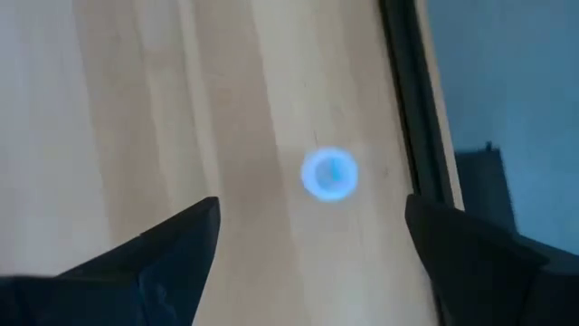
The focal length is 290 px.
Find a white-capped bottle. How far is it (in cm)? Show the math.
Position in the image: (330, 175)
Edges: (301, 174), (357, 174)
Apparent size = 357 - 301 = 56 px
Real size ≈ 3.4 cm
Depth = focal length × real size / apparent size = 290 × 3.4 / 56 = 17.6 cm
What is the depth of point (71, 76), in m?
0.234
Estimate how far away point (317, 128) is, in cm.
23.2
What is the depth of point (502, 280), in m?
0.067
